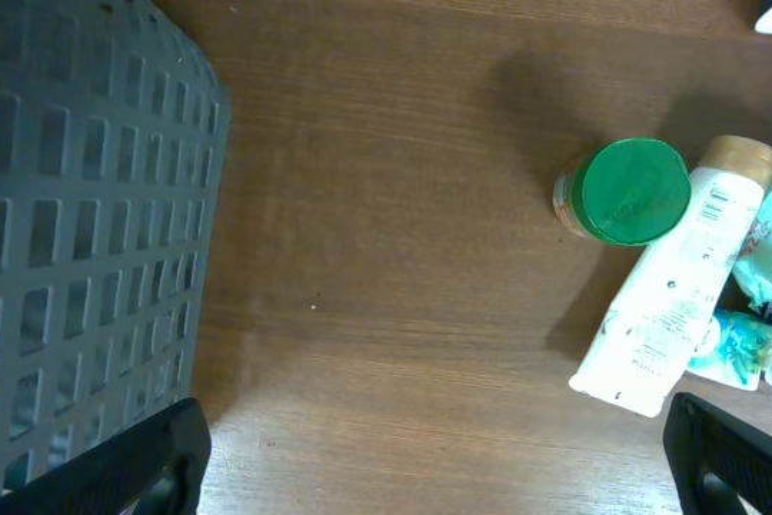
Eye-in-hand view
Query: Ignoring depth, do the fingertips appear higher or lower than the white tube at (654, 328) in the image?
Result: lower
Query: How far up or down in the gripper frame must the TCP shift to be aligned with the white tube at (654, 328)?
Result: 12.2 cm down
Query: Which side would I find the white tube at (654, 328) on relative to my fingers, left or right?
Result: right
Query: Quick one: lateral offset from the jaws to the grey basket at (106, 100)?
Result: 15.3 cm left
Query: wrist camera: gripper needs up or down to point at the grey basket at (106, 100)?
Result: up
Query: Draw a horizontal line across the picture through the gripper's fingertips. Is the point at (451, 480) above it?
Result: no
